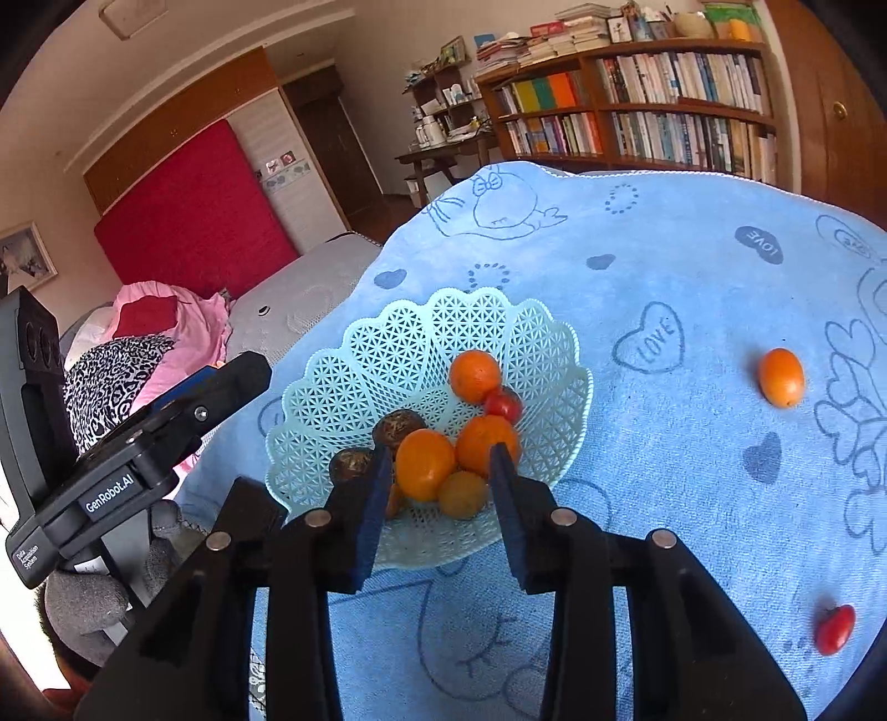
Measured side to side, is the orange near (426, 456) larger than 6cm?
no
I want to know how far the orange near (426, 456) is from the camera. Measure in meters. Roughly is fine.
approximately 0.19m
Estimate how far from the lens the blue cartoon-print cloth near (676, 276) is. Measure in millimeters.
approximately 260mm
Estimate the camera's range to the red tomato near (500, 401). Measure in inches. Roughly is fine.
approximately 8in
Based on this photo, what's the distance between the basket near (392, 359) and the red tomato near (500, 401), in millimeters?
approximately 113mm
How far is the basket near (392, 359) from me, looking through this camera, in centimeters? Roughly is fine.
approximately 29cm
